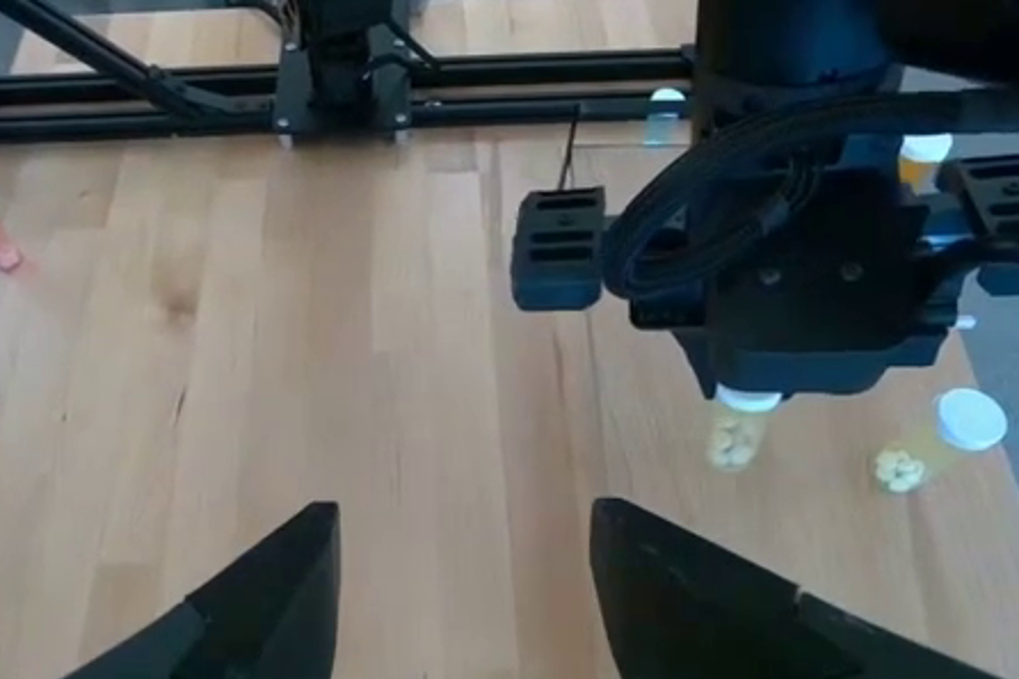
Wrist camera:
**Would you mind estimating how wide the white cap near (x=972, y=424) is?**
Roughly 1.1 in

**For this image, determine the depth of the white cap near (x=972, y=424).**
Roughly 11.8 in

